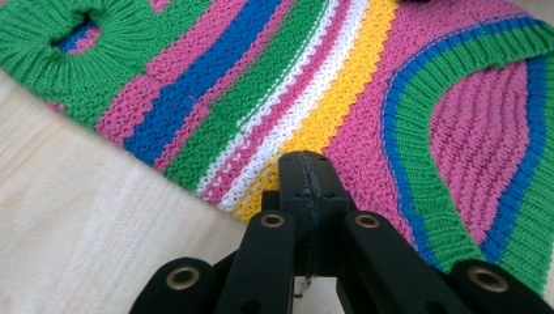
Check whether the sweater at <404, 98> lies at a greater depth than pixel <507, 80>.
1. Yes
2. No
2
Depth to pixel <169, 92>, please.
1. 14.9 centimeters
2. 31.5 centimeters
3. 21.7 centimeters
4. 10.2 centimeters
4
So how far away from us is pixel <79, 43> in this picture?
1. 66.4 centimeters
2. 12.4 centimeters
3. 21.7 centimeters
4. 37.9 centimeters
2
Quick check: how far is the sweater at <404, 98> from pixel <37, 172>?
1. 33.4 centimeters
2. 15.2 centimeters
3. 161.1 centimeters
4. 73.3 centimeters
2
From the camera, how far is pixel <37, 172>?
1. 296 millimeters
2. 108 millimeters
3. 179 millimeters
2
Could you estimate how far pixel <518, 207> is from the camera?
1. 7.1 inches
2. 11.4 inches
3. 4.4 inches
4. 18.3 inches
3
